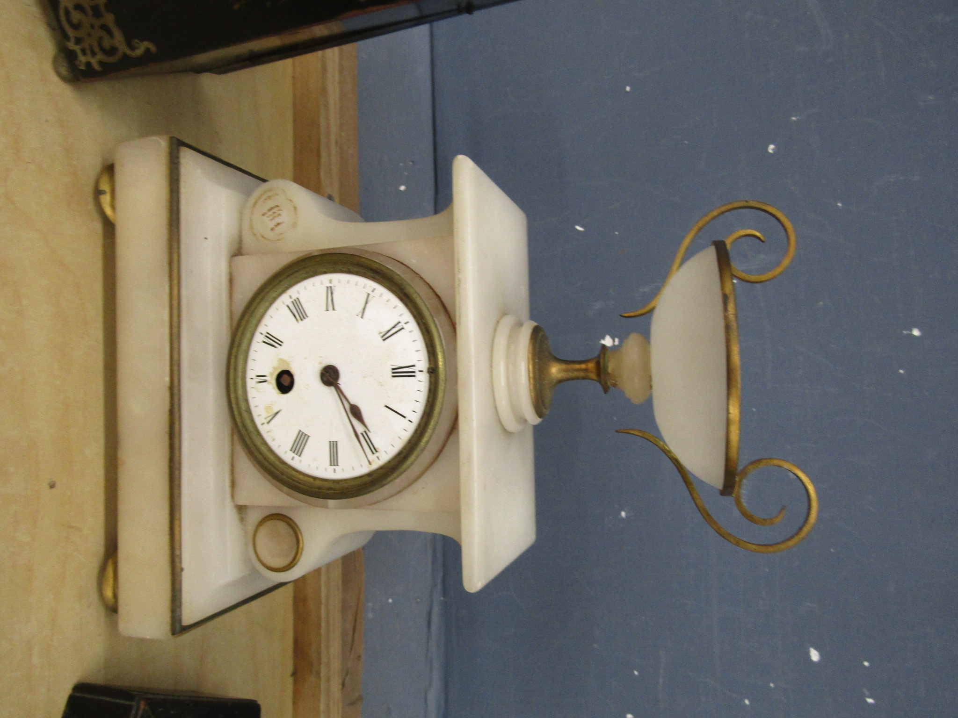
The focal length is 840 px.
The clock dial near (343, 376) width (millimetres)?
around 96 millimetres
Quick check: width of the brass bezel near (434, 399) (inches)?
around 4.3 inches
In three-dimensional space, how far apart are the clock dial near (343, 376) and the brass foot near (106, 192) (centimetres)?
around 13.8 centimetres
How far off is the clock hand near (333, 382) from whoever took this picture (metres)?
around 0.351 metres
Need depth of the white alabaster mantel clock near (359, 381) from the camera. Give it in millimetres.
around 351 millimetres
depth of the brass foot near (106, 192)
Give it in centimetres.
around 37.4 centimetres
